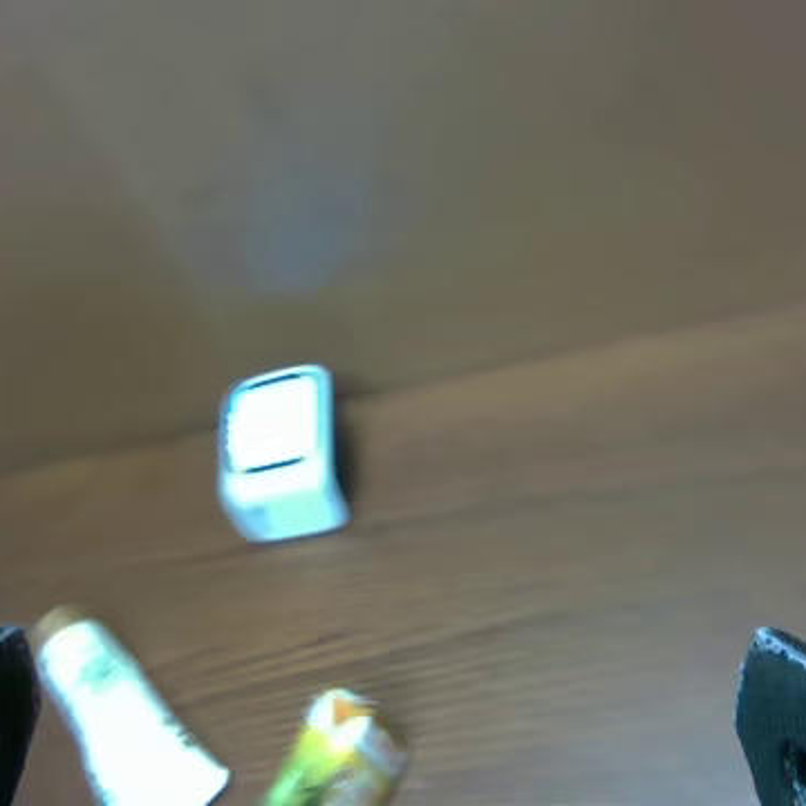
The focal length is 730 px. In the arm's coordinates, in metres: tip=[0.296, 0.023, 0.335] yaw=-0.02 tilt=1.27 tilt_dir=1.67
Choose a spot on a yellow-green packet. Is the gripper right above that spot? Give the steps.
Yellow-green packet: at (341, 771)
Spot straight below the gripper: below the image
Offset right in the image: about -0.138 m
Offset up in the image: about 0.106 m
Image right, in the arm's axes = (cos(yaw), sin(yaw)) = (cos(-0.02), sin(-0.02)) = (1.000, -0.020)
Image up, in the arm's axes = (-sin(yaw), cos(yaw)) = (0.020, 1.000)
Move = offset right * image right + offset up * image up = -0.138 * (1.000, -0.020) + 0.106 * (0.020, 1.000) = (-0.136, 0.109) m
New position = tip + move = (0.296, 0.023) + (-0.136, 0.109) = (0.160, 0.132) m
Length of the move = sqrt((-0.136)^2 + 0.109^2) = 0.174 m
Lined up (within 0.02 m)? 0.174 >= 0.02, so no
